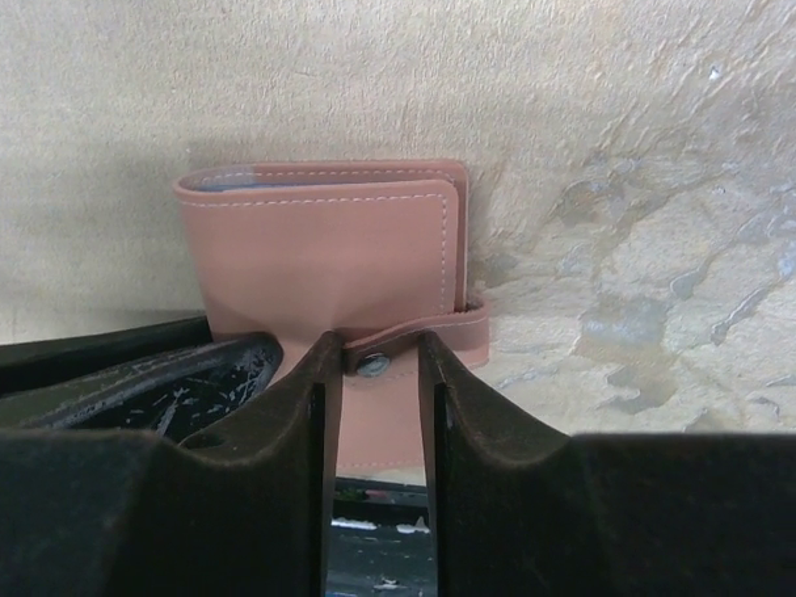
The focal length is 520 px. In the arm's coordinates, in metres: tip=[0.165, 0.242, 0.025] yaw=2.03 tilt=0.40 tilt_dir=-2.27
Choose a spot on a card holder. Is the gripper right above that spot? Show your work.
Card holder: at (348, 248)
Where the gripper would land: (381, 343)
Error right in the image ≈ -0.010 m
Error up in the image ≈ 0.028 m
Image right, in the arm's axes = (cos(yaw), sin(yaw)) = (cos(2.03), sin(2.03)) = (-0.443, 0.896)
Image up, in the arm's axes = (-sin(yaw), cos(yaw)) = (-0.896, -0.443)
Move = error right · image right + error up · image up = -0.010 · (-0.443, 0.896) + 0.028 · (-0.896, -0.443) = (-0.021, -0.021) m
Target = tip + move = (0.165, 0.242) + (-0.021, -0.021) = (0.144, 0.221) m
Distance to move = √((-0.021)² + (-0.021)²) = 0.030 m
Lined up (within 0.02 m)? 0.030 ≥ 0.02, so no
